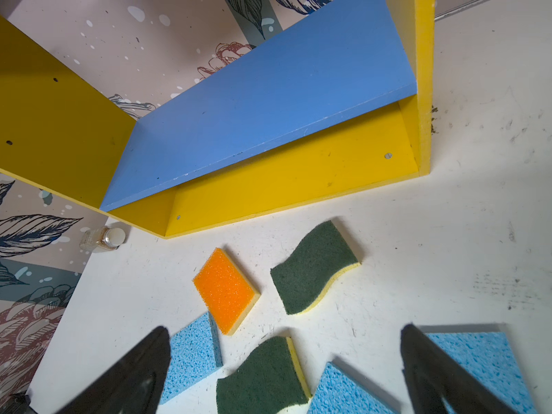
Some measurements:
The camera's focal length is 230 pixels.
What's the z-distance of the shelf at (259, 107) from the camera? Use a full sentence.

The distance from the camera to the shelf at (259, 107) is 11.5 in.

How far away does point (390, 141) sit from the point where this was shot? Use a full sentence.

The camera sees point (390, 141) at a depth of 12.9 in.

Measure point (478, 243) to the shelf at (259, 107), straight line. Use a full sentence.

The straight-line distance between point (478, 243) and the shelf at (259, 107) is 11.3 in.

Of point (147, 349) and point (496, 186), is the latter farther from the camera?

Yes

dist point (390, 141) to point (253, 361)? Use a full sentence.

The direct distance between point (390, 141) and point (253, 361) works out to 13.0 in.

